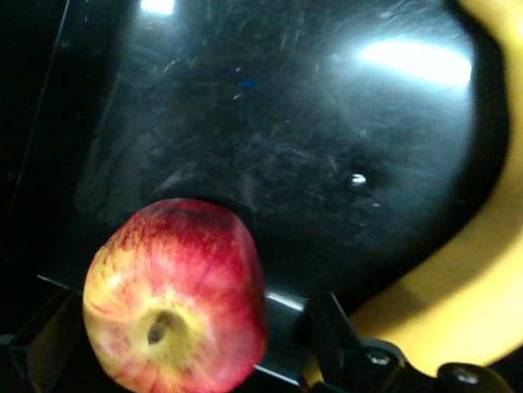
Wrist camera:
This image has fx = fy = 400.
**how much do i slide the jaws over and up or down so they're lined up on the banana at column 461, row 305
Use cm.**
10.1 cm to the right and 1.1 cm up.

